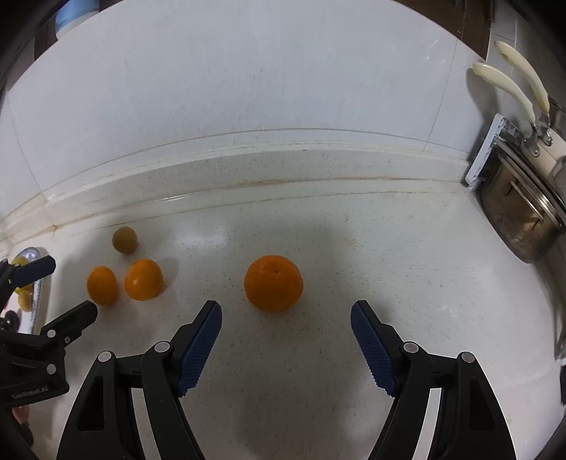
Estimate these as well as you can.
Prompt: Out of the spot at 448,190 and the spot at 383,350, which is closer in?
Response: The spot at 383,350.

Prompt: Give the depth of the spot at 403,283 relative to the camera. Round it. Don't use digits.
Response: Seventeen centimetres.

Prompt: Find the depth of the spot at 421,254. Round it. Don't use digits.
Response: Twenty centimetres.

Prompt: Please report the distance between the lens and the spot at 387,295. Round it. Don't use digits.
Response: Seventeen centimetres.

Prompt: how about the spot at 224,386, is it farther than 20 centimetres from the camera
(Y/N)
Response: N.

